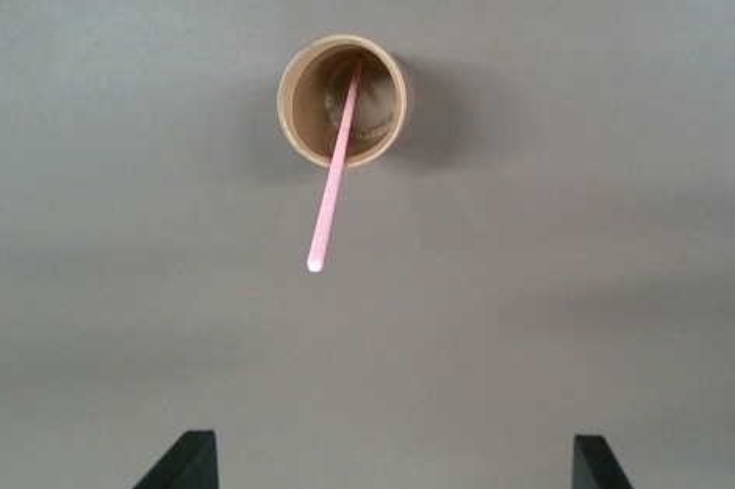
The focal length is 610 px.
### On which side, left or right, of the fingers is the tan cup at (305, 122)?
Left

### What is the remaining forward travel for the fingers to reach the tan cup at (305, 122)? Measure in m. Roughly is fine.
0.26 m

